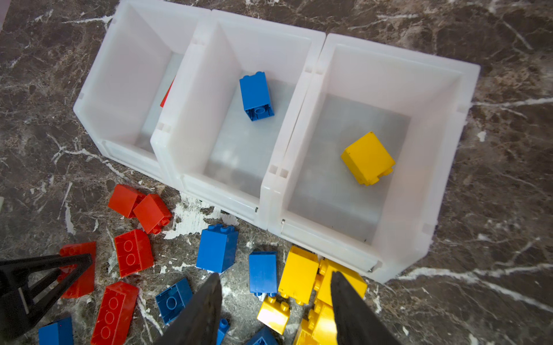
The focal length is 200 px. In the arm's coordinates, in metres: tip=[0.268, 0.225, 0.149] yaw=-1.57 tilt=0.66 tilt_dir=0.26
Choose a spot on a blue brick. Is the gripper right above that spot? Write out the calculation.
Blue brick: at (171, 301)
Spot straight below the gripper: (293, 243)
Error right in the image ≈ -0.147 m
Error up in the image ≈ -0.068 m
Image right, in the arm's axes = (cos(yaw), sin(yaw)) = (cos(-1.57), sin(-1.57)) = (0.001, -1.000)
Image up, in the arm's axes = (-sin(yaw), cos(yaw)) = (1.000, 0.001)
Move = error right × image right + error up × image up = -0.147 × (0.001, -1.000) + (-0.068) × (1.000, 0.001) = (-0.068, 0.147) m
New position = tip + move = (0.268, 0.225) + (-0.068, 0.147) = (0.200, 0.372) m
Length of the move = √((-0.068)² + 0.147²) = 0.162 m
Lined up (within 0.02 m)? 0.162 ≥ 0.02, so no
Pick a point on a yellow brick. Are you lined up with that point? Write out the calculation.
Yellow brick: at (273, 315)
Spot straight below the gripper: (293, 243)
Error right in the image ≈ -0.025 m
Error up in the image ≈ -0.074 m
Image right, in the arm's axes = (cos(yaw), sin(yaw)) = (cos(-1.57), sin(-1.57)) = (0.001, -1.000)
Image up, in the arm's axes = (-sin(yaw), cos(yaw)) = (1.000, 0.001)
Move = error right × image right + error up × image up = -0.025 × (0.001, -1.000) + (-0.074) × (1.000, 0.001) = (-0.074, 0.025) m
New position = tip + move = (0.268, 0.225) + (-0.074, 0.025) = (0.194, 0.250) m
Length of the move = √((-0.074)² + 0.025²) = 0.078 m
Lined up (within 0.02 m)? 0.078 ≥ 0.02, so no
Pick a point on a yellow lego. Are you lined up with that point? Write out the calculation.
Yellow lego: at (369, 162)
Spot straight below the gripper: (293, 243)
Error right in the image ≈ 0.077 m
Error up in the image ≈ 0.075 m
Image right, in the arm's axes = (cos(yaw), sin(yaw)) = (cos(-1.57), sin(-1.57)) = (0.001, -1.000)
Image up, in the arm's axes = (-sin(yaw), cos(yaw)) = (1.000, 0.001)
Move = error right × image right + error up × image up = 0.077 × (0.001, -1.000) + 0.075 × (1.000, 0.001) = (0.075, -0.077) m
New position = tip + move = (0.268, 0.225) + (0.075, -0.077) = (0.343, 0.148) m
Length of the move = √(0.075² + (-0.077)²) = 0.107 m
Lined up (within 0.02 m)? 0.107 ≥ 0.02, so no
